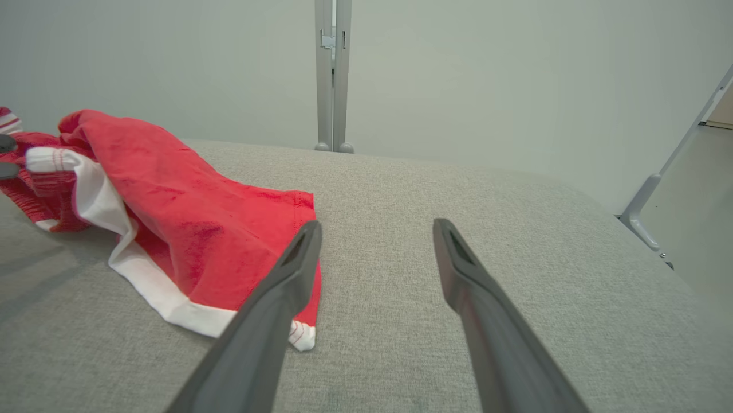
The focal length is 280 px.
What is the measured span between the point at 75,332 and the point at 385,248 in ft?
0.687

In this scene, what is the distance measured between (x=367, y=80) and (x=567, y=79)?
1.532 feet

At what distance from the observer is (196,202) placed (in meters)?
0.185

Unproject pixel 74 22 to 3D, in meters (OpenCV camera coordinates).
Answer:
(-0.610, -0.384, 0.549)

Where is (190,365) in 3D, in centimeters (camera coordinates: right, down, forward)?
(-9.7, 8.9, 15.4)

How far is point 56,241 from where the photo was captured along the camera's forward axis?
209 millimetres

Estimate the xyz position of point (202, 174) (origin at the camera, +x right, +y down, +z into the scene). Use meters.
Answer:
(-0.125, -0.024, 0.214)

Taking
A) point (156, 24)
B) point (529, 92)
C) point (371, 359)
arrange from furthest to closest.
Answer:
point (529, 92)
point (156, 24)
point (371, 359)

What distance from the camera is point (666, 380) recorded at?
17.5cm

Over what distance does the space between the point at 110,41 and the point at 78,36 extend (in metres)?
0.072

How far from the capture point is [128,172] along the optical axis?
18.3cm

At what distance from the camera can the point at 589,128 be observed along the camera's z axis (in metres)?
0.711

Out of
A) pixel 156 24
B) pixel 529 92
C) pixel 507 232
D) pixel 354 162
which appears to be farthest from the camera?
pixel 529 92

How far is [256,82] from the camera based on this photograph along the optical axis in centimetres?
62.8

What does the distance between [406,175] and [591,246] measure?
21.1cm

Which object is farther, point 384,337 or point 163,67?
point 163,67

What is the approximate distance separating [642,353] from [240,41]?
2.473 ft

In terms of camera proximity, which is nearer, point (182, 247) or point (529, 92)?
point (182, 247)

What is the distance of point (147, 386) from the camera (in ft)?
0.471

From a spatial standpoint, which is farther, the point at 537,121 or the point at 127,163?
the point at 537,121

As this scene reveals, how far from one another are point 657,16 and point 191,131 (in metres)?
1.096

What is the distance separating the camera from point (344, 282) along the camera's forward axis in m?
0.208

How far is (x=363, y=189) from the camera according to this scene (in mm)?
317
